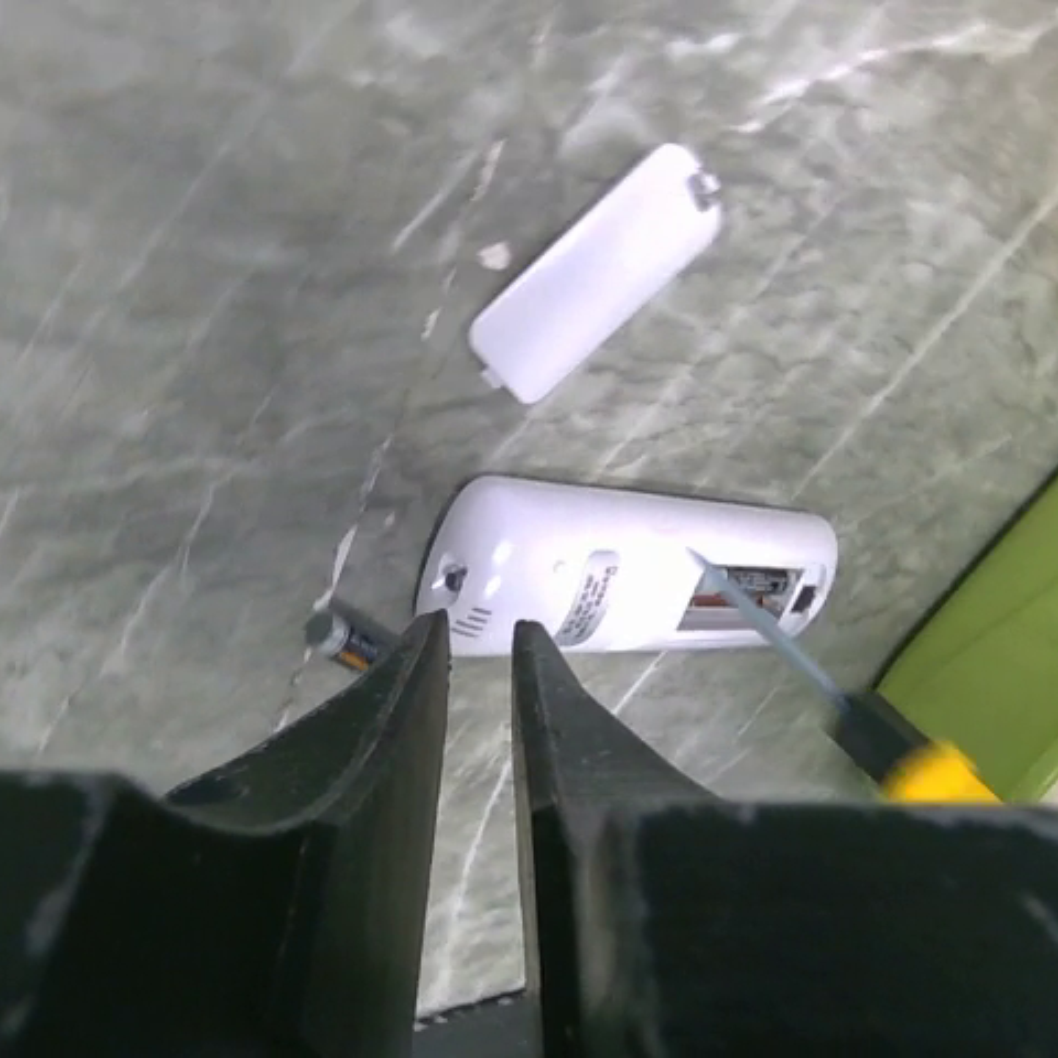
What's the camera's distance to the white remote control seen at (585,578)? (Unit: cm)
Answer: 20.8 cm
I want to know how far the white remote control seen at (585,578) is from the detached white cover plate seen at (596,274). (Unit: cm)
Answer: 7.0 cm
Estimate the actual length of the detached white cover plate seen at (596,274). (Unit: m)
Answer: 0.062 m
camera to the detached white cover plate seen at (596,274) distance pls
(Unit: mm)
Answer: 185 mm
